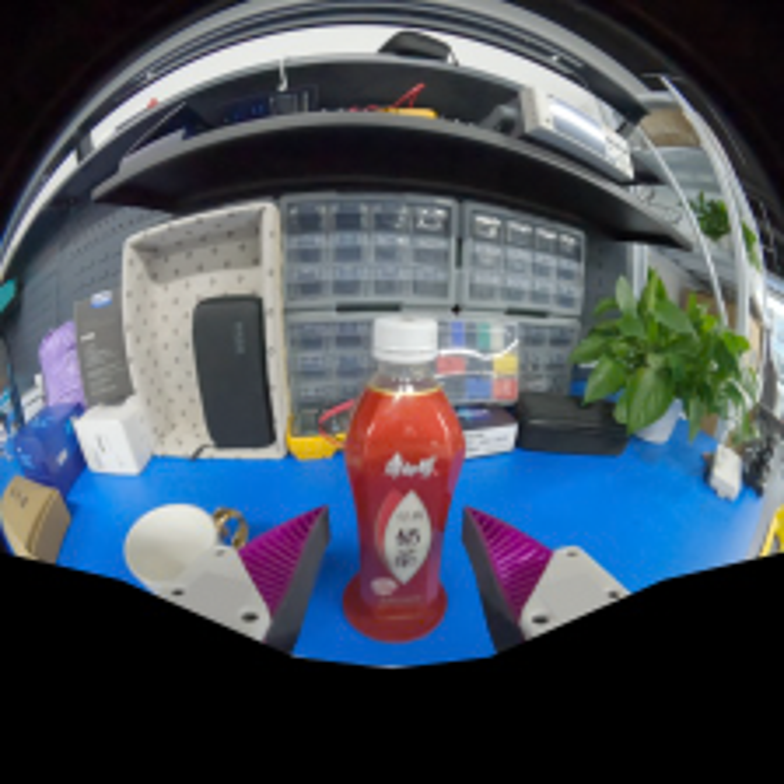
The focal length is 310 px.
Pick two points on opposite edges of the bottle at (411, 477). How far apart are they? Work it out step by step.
Real size ≈ 5.1 cm
Edge pixels: (351, 477), (456, 477)
Size in the image = 456 − 351 = 105 px
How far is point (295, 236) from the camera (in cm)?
40.0
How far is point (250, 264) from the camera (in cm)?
38.4
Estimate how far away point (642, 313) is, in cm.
39.3
